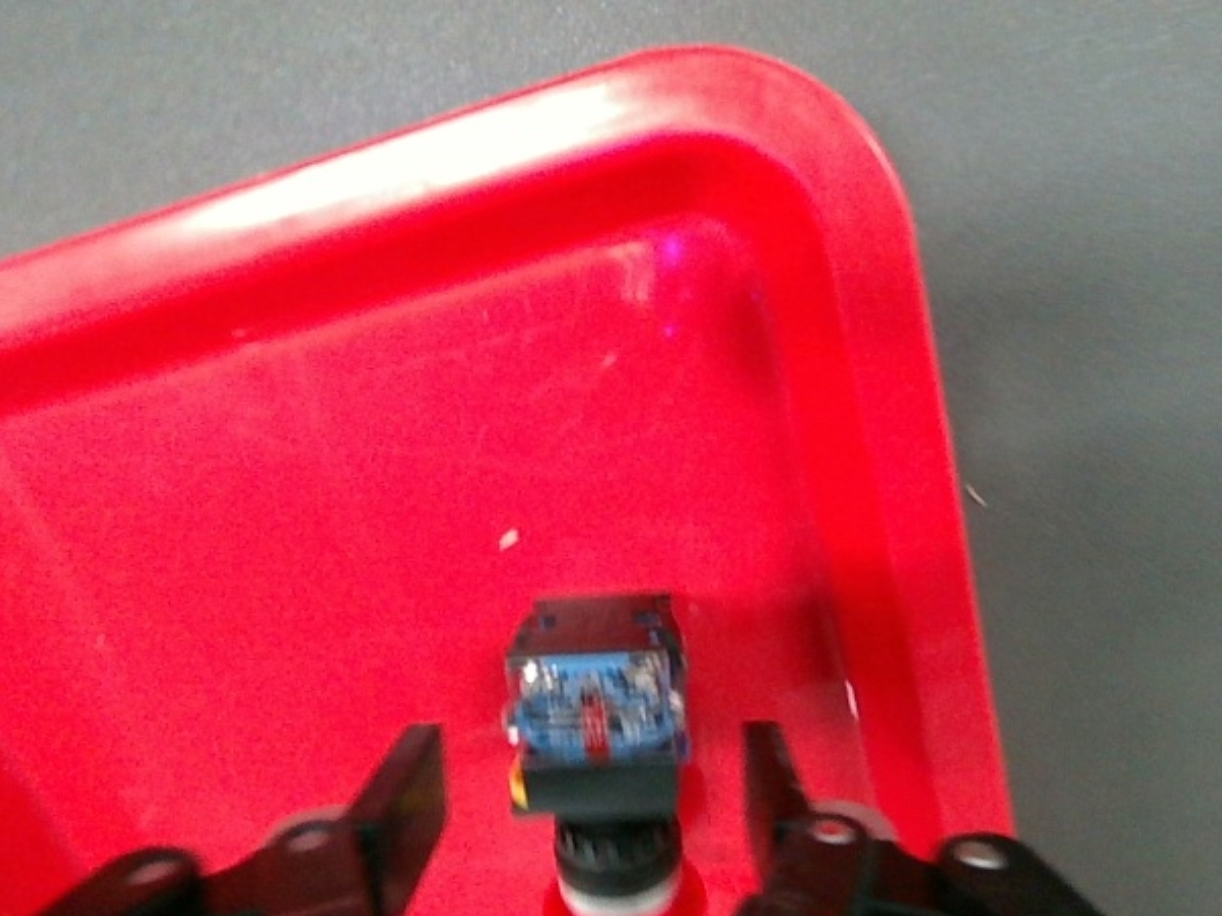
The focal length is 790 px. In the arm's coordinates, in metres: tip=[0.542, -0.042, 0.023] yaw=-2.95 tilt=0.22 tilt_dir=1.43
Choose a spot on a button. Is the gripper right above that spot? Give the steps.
Button: at (597, 701)
Where the gripper would land: (594, 793)
Gap right in the image ≈ 0.002 m
Gap up in the image ≈ 0.024 m
Image right, in the arm's axes = (cos(yaw), sin(yaw)) = (cos(-2.95), sin(-2.95)) = (-0.982, -0.190)
Image up, in the arm's axes = (-sin(yaw), cos(yaw)) = (0.190, -0.982)
Move = gap right × image right + gap up × image up = 0.002 × (-0.982, -0.190) + 0.024 × (0.190, -0.982) = (0.003, -0.024) m
Target = tip + move = (0.542, -0.042) + (0.003, -0.024) = (0.545, -0.066) m
Length of the move = √(0.003² + (-0.024)²) = 0.024 m
Lined up (within 0.02 m)? 0.024 ≥ 0.02, so no
